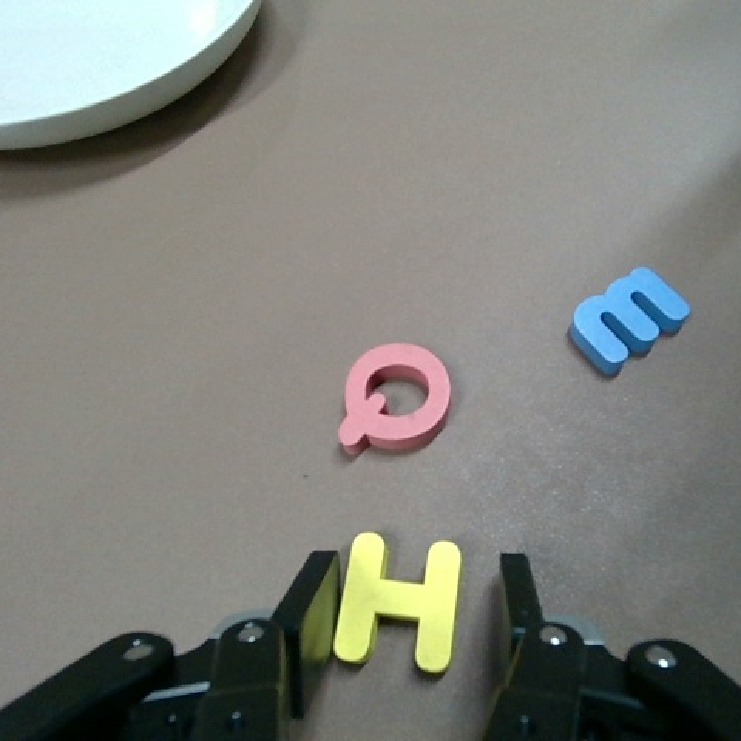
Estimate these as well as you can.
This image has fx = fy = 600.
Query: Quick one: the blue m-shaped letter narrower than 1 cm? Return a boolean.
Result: False
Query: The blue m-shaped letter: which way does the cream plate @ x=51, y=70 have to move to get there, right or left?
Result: Right
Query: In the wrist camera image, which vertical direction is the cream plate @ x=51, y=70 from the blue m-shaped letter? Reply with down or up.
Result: Up
